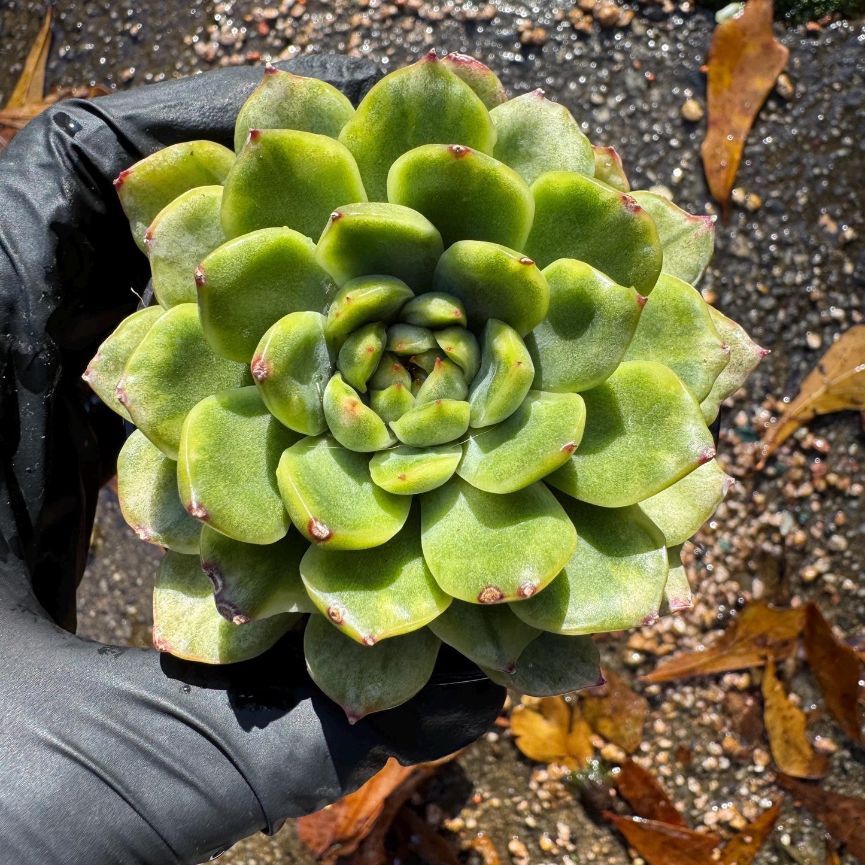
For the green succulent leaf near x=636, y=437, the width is 2.5 cm.
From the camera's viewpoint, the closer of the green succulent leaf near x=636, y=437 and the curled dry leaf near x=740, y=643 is the green succulent leaf.
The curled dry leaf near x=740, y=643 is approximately 1.2 cm in width.
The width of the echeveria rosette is 10.7 cm.
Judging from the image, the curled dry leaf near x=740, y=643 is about 4.5 cm long.
